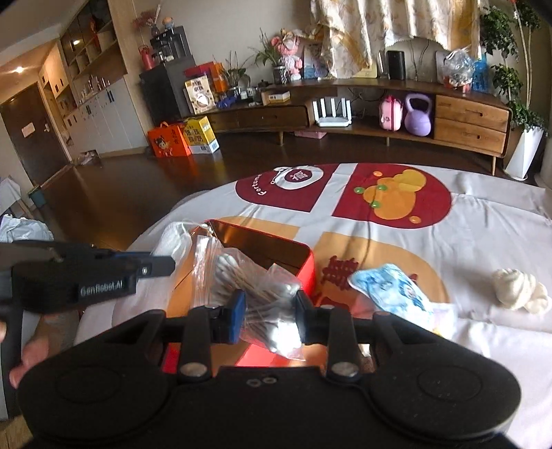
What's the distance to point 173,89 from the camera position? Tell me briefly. Its depth is about 6.2 ft.
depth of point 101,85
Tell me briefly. 8.1 ft.
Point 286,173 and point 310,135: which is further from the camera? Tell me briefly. Point 310,135 is more distant.
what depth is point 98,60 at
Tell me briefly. Estimated at 6.9 ft.
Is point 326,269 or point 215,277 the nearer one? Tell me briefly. Point 215,277, I think.
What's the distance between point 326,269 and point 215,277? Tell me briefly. I'd say 0.7 ft.
